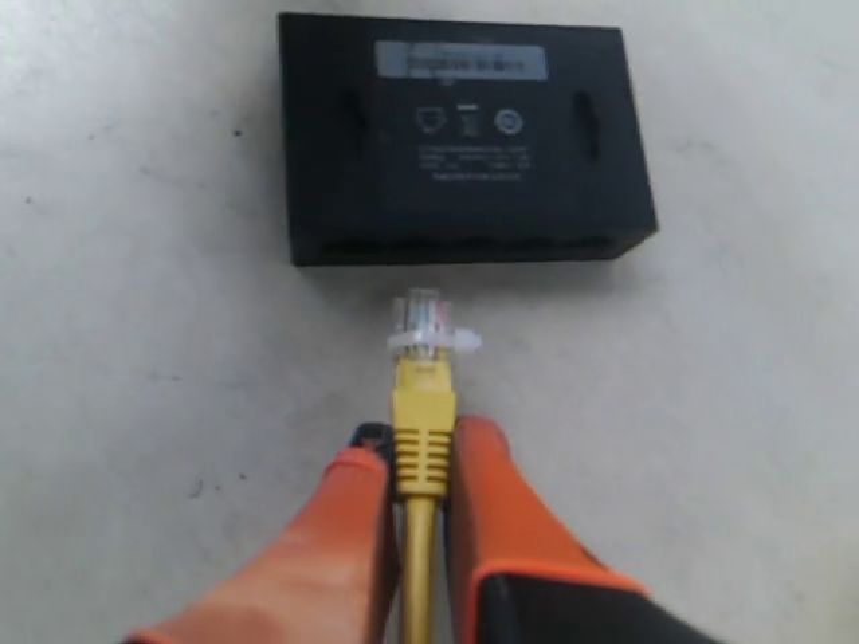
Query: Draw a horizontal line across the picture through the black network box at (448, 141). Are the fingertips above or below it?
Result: below
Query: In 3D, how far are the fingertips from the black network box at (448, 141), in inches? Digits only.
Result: 2.8
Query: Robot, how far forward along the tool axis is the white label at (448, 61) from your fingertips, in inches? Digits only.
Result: 2.3
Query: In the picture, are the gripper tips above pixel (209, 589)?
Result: yes
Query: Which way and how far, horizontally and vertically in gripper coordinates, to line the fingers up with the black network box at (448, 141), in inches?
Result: 0.2 to the right, then 2.1 up
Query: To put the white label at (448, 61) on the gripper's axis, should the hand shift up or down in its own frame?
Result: up
